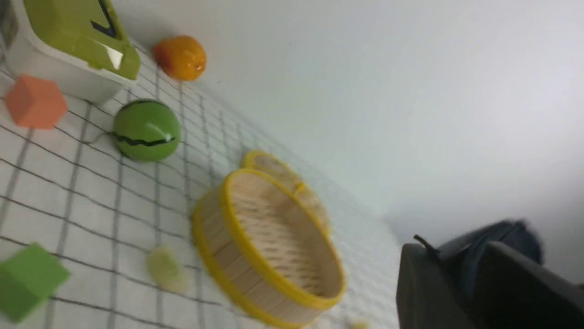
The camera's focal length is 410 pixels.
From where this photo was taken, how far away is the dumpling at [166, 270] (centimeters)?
approximately 42.5 cm

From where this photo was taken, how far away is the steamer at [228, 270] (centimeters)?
approximately 46.9 cm

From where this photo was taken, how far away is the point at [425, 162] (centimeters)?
approximately 107.5 cm

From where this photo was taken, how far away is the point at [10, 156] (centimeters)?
approximately 36.9 cm

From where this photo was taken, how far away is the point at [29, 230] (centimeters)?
approximately 34.0 cm

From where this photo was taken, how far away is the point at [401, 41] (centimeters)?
approximately 82.7 cm

